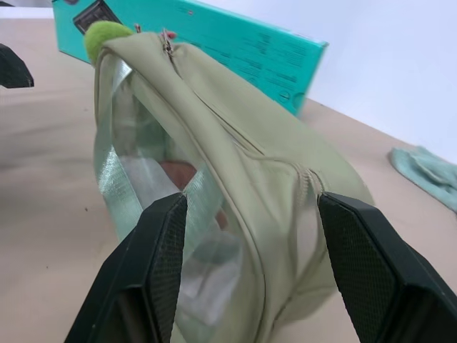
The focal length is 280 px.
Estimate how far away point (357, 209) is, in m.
0.079
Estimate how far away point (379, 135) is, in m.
0.577
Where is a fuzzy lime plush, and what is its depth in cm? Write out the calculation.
Location: (102, 31)
Edge pixels: (86, 49), (119, 23)
Span in the image = √((119 − 86)² + (49 − 23)²) = 42 px
True span ≈ 3.3 cm
Depth = focal length × true span ÷ span in the image = 280 × 3.3 ÷ 42 = 22.0 cm
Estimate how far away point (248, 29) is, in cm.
39.9
